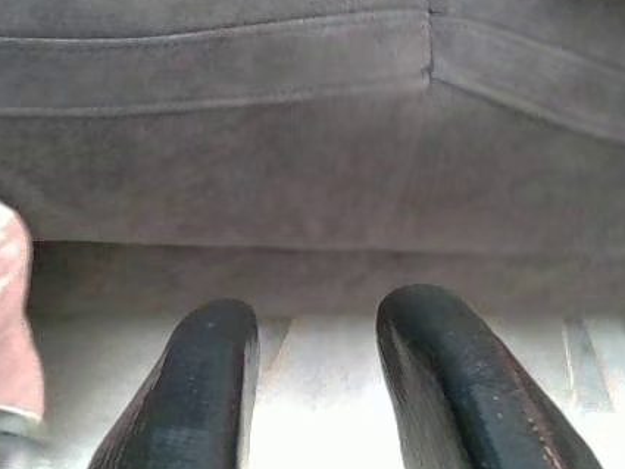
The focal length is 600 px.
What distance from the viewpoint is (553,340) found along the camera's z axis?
699 millimetres

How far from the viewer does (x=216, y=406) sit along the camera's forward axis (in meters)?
0.063

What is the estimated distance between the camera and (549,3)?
0.343 m

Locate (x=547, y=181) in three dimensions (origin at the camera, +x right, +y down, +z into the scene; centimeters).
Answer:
(15.0, -3.4, 38.9)

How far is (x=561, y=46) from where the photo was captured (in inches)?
13.55

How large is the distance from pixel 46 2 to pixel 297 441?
0.444 metres

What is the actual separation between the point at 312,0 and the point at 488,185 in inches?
6.38

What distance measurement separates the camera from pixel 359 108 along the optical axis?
336 mm

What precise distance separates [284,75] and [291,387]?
38.2 cm

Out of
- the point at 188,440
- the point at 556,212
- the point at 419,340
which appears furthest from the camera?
the point at 556,212

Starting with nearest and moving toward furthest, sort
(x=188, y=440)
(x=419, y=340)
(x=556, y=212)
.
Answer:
(x=188, y=440) < (x=419, y=340) < (x=556, y=212)

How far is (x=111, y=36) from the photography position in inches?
11.70

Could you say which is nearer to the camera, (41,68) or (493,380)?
(493,380)

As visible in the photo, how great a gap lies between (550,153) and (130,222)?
0.267 meters

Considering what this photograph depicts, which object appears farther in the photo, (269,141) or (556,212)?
(556,212)

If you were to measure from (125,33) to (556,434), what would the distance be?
11.52 inches

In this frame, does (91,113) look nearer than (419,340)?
No

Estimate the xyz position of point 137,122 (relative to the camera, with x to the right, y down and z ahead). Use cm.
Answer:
(-9.7, -6.2, 32.3)

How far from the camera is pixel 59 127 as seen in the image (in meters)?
0.319

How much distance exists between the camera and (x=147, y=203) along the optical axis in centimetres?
36.6

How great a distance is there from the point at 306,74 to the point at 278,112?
2.6 cm

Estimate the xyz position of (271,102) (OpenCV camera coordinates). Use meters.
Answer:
(-0.023, -0.073, 0.326)

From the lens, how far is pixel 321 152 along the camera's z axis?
0.352 m
